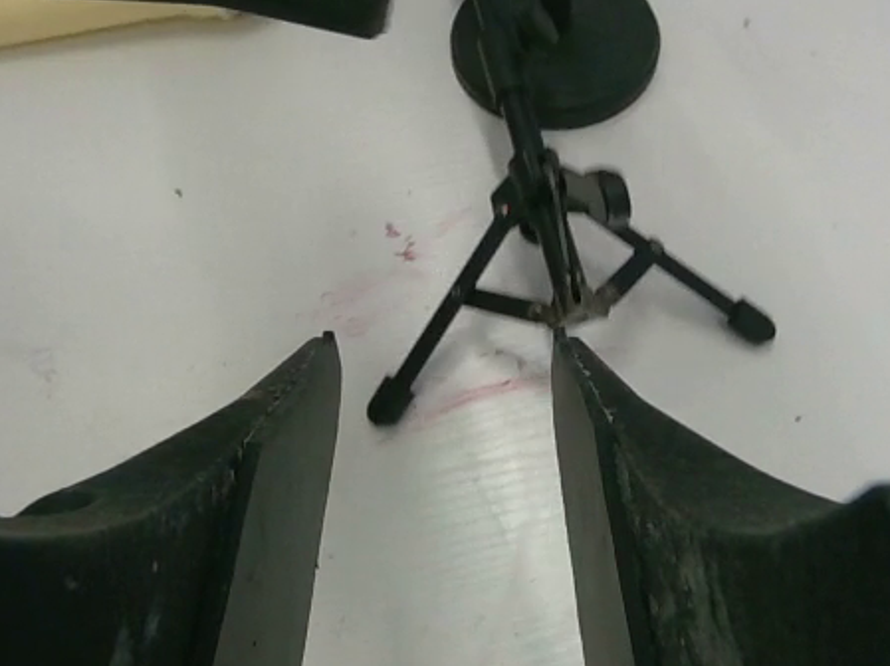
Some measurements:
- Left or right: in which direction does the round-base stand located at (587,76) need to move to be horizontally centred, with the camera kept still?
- left
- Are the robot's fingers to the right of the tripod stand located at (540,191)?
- no
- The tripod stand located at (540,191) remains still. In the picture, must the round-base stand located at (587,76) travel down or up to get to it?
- down
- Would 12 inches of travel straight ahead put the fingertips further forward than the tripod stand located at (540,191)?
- yes
